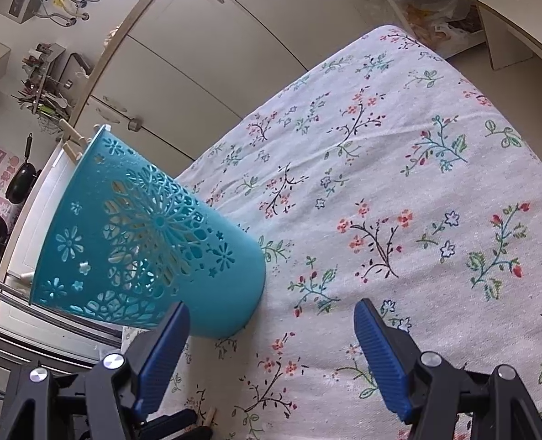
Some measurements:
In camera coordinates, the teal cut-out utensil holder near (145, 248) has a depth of 0.145 m.
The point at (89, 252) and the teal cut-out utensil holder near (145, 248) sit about 0.033 m from each other.
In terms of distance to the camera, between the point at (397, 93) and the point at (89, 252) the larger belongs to the point at (397, 93).
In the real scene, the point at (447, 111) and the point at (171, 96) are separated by 1.153 m, point to point.
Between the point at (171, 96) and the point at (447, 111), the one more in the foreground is the point at (447, 111).
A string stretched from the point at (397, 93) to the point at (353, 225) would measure 0.121 m.
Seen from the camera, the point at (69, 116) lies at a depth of 1.419 m.
